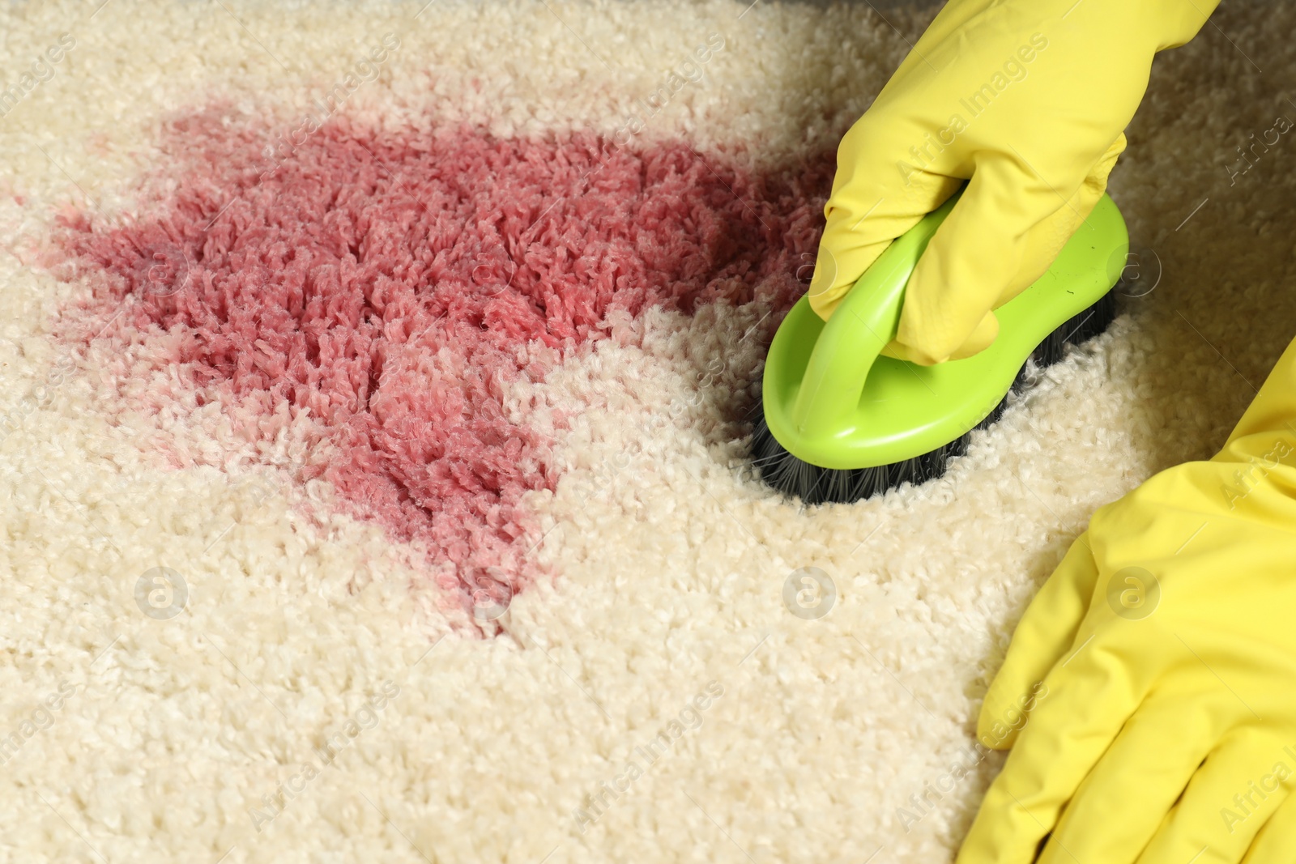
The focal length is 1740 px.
Query: Tell me how far into the scene the spot at (268, 137) sits, measured from the camera. I need it in centimetres.
Result: ~71.7 centimeters
Query: I want to know how far the brush handle near (862, 329) is from the camera. I need it in centimetres.
Result: ~53.5 centimeters
Query: What distance is there between the green scrub brush near (902, 402) and the brush handle near (862, 329)? I need it in centimetres.
Result: ~5.2 centimeters
Query: Quick one: depth of the green scrub brush near (902, 402)? I need it in centimetres.
Result: ~57.8 centimeters
Query: What's the 3D distance the spot at (1239, 701) to the spot at (268, 137)? I need it in centimetres.
Result: ~43.9 centimeters
